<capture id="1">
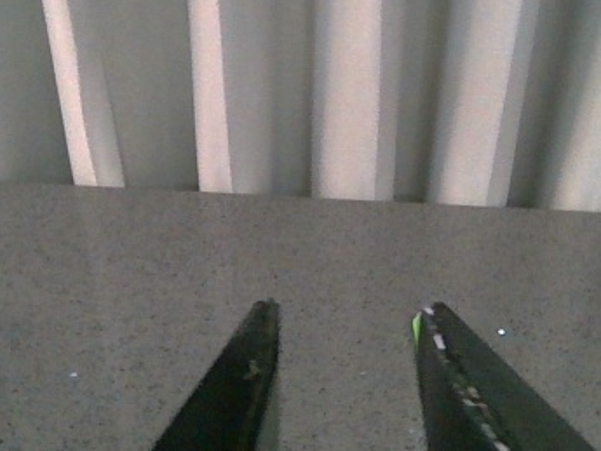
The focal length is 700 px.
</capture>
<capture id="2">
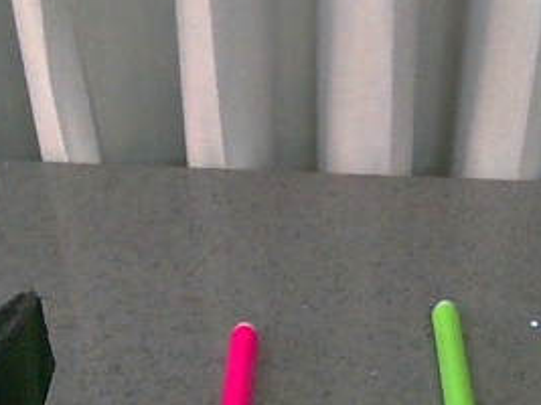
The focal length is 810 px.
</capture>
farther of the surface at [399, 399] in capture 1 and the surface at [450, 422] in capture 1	The surface at [399, 399] in capture 1
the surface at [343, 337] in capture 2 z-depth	19.2 inches
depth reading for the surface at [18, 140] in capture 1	26.2 inches
